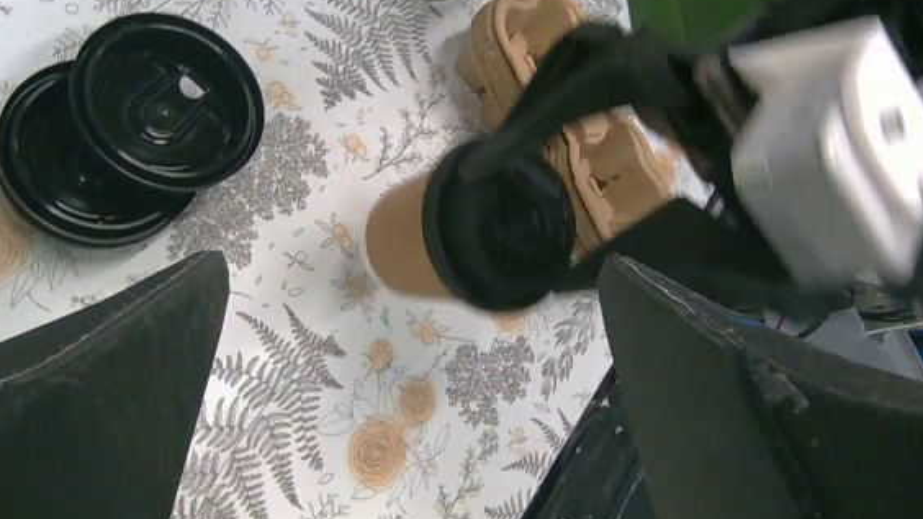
### Would you mind estimating how wide the round black lid @ (167, 103) is?
A. 5.9 inches
B. 9.9 inches
C. 3.5 inches
C

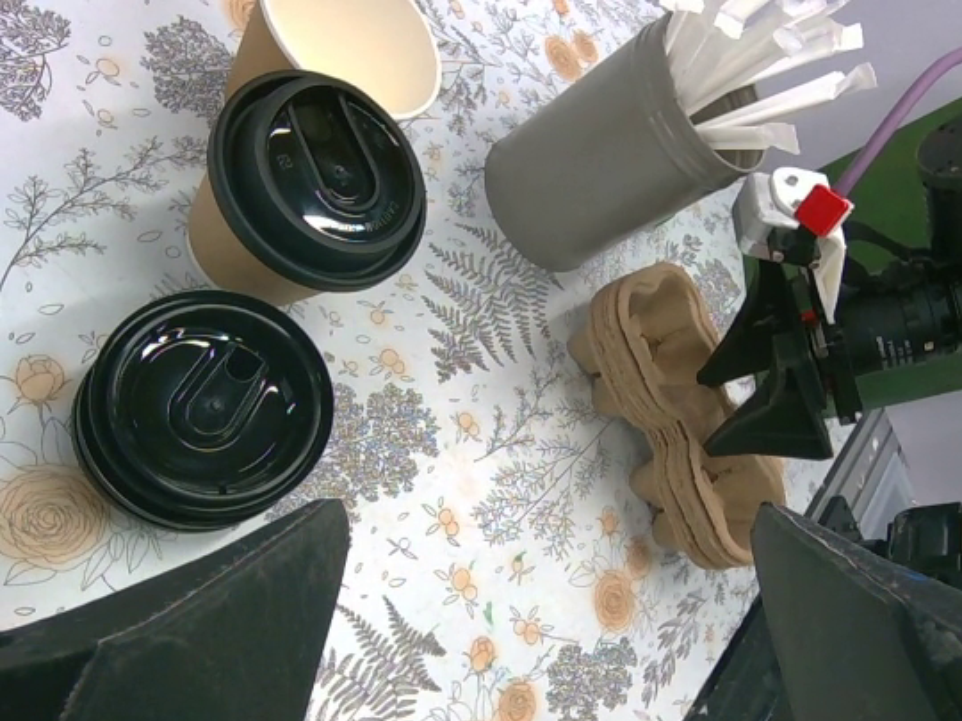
### Would you mind estimating how wide the black lid @ (203, 405) is?
A. 3.8 inches
B. 1.5 inches
C. 2.4 inches
A

